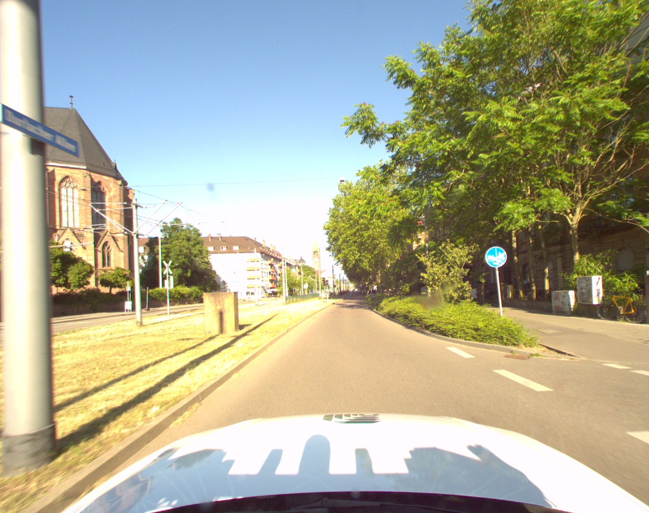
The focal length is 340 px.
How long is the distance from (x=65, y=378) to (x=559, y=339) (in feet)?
38.7

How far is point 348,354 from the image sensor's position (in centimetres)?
806

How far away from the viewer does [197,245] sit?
73.3m

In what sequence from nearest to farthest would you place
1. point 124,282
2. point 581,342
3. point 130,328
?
point 581,342 → point 130,328 → point 124,282

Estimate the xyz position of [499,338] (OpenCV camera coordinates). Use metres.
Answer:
(4.45, 2.05, 8.27)

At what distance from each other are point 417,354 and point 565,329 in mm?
5928

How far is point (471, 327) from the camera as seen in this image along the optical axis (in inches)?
360

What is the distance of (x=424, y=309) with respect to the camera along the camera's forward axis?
1238 centimetres

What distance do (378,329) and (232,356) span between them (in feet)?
23.4

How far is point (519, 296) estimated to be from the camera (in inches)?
759

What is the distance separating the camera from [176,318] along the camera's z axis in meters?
28.5

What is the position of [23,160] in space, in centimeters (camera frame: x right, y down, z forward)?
(-262, -82, 325)

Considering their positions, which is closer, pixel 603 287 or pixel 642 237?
pixel 603 287

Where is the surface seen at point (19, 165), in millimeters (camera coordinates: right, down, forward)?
(-2583, -746, 3162)

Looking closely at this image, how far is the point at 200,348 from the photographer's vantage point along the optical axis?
391 inches

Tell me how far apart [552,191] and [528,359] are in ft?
20.3

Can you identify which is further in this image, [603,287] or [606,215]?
[606,215]

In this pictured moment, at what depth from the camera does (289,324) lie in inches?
636

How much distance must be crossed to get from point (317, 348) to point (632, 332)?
895 cm

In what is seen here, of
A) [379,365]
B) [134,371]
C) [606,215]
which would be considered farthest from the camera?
[606,215]

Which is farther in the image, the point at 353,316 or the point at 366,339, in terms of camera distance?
the point at 353,316

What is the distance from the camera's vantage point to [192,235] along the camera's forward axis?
7124cm

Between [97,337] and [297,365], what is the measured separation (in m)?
13.5
